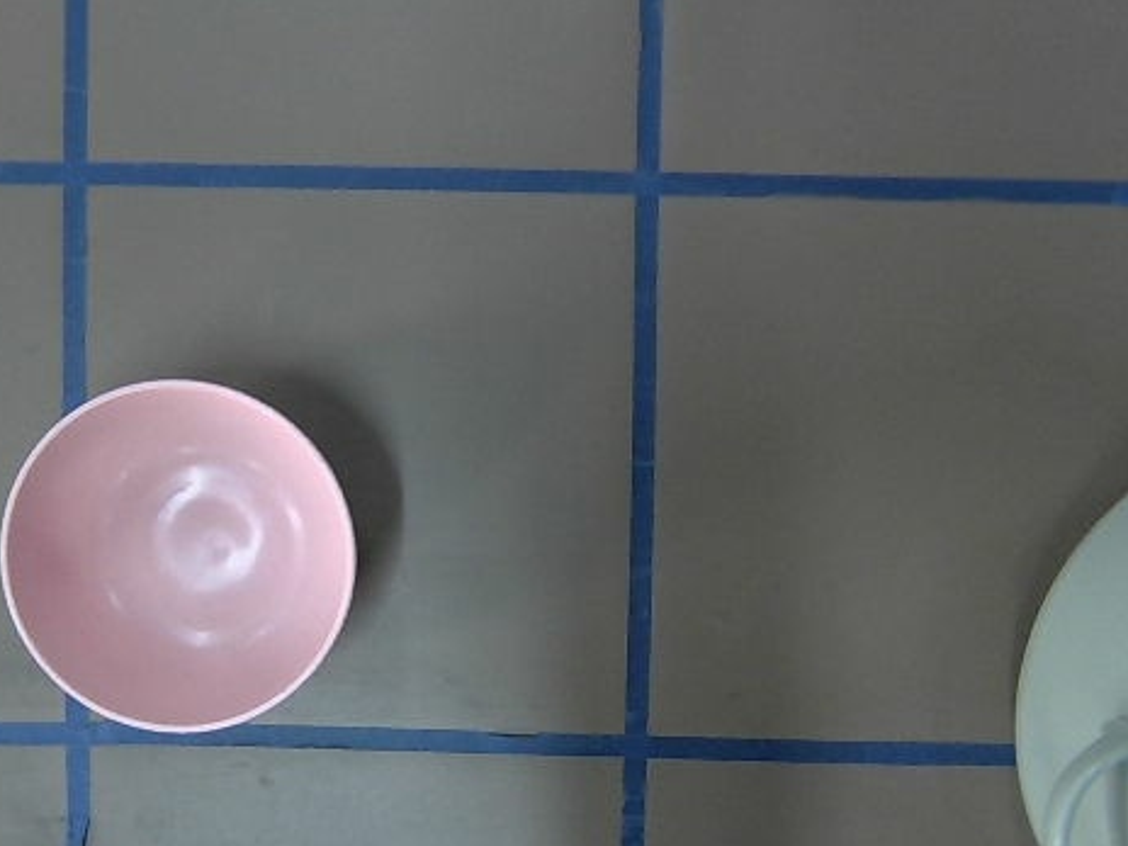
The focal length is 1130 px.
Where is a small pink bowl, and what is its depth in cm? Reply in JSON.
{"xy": [173, 540], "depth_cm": 47.2}
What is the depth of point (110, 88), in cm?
47.3
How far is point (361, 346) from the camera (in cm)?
47.6
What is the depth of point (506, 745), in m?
0.484
